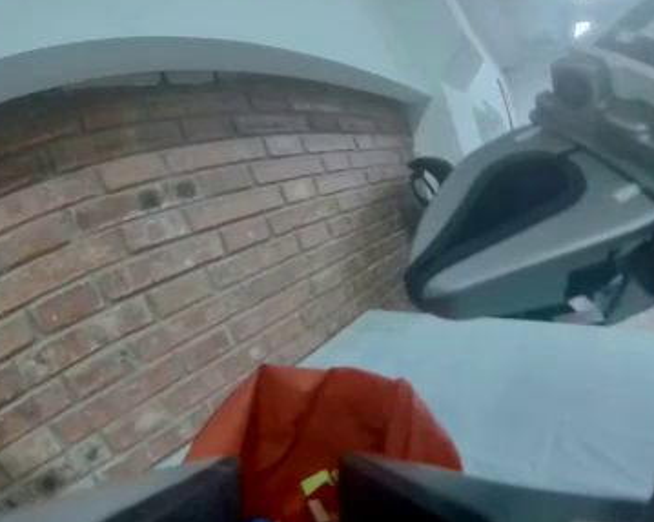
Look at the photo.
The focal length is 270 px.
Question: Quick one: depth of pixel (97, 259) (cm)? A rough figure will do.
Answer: 35 centimetres

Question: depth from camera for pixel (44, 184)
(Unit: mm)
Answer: 299 millimetres

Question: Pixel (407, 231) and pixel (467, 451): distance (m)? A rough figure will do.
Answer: 0.87 metres

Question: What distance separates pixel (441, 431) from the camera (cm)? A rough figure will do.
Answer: 14 centimetres

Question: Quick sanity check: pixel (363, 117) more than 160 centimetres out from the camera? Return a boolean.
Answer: false

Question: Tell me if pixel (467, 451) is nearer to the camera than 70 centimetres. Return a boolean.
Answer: true

